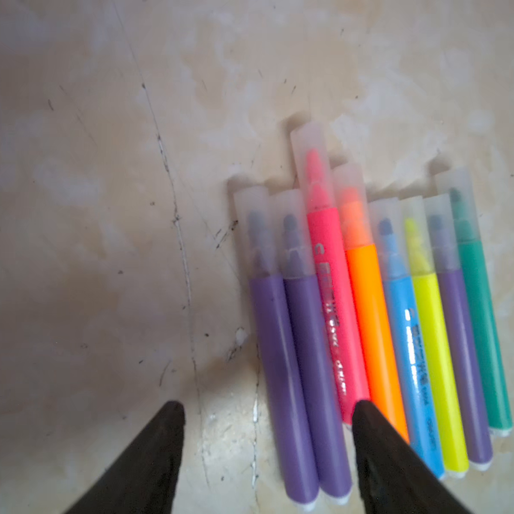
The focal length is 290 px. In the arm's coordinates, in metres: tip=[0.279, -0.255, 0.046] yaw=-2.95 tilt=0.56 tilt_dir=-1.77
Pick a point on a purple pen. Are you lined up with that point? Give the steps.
Purple pen: at (275, 336)
Where the gripper would land: (247, 376)
Offset right in the image ≈ 0.010 m
Offset up in the image ≈ 0.019 m
Image right, in the arm's axes = (cos(yaw), sin(yaw)) = (cos(-2.95), sin(-2.95)) = (-0.982, -0.190)
Image up, in the arm's axes = (-sin(yaw), cos(yaw)) = (0.190, -0.982)
Move = offset right × image right + offset up × image up = 0.010 × (-0.982, -0.190) + 0.019 × (0.190, -0.982) = (-0.006, -0.021) m
Target = tip + move = (0.279, -0.255) + (-0.006, -0.021) = (0.273, -0.276) m
Length of the move = √((-0.006)² + (-0.021)²) = 0.022 m
Lined up (within 0.02 m)? 0.022 ≥ 0.02, so no
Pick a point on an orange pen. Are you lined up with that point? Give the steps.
Orange pen: at (349, 184)
Where the gripper would land: (247, 376)
Offset right in the image ≈ 0.044 m
Offset up in the image ≈ 0.082 m
Image right, in the arm's axes = (cos(yaw), sin(yaw)) = (cos(-2.95), sin(-2.95)) = (-0.982, -0.190)
Image up, in the arm's axes = (-sin(yaw), cos(yaw)) = (0.190, -0.982)
Move = offset right × image right + offset up × image up = 0.044 × (-0.982, -0.190) + 0.082 × (0.190, -0.982) = (-0.028, -0.089) m
Target = tip + move = (0.279, -0.255) + (-0.028, -0.089) = (0.251, -0.344) m
Length of the move = √((-0.028)² + (-0.089)²) = 0.093 m
Lined up (within 0.02 m)? 0.093 ≥ 0.02, so no
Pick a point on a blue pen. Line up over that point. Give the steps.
Blue pen: at (386, 218)
Where the gripper would land: (247, 376)
Offset right in the image ≈ 0.064 m
Offset up in the image ≈ 0.068 m
Image right, in the arm's axes = (cos(yaw), sin(yaw)) = (cos(-2.95), sin(-2.95)) = (-0.982, -0.190)
Image up, in the arm's axes = (-sin(yaw), cos(yaw)) = (0.190, -0.982)
Move = offset right × image right + offset up × image up = 0.064 × (-0.982, -0.190) + 0.068 × (0.190, -0.982) = (-0.050, -0.079) m
Target = tip + move = (0.279, -0.255) + (-0.050, -0.079) = (0.229, -0.334) m
Length of the move = √((-0.050)² + (-0.079)²) = 0.093 m
Lined up before the move (within 0.02 m)? 0.093 ≥ 0.02, so no
